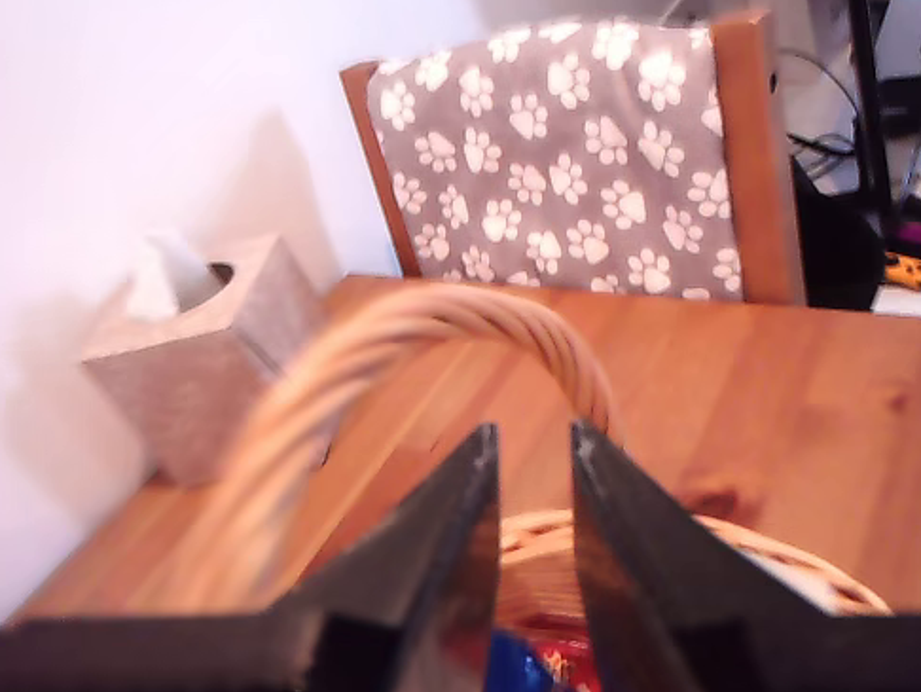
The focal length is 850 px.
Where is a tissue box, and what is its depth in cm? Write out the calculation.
Location: (209, 347)
Edges: (127, 418), (311, 284)
Size in the image = sqrt((311 - 127)^2 + (418 - 284)^2) = 228 px
Real size ≈ 13.9 cm
Distance = focal length * real size / size in the image = 850 * 13.9 / 228 = 51.8 cm
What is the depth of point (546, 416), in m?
0.515
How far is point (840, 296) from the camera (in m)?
0.606
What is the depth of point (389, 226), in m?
0.684
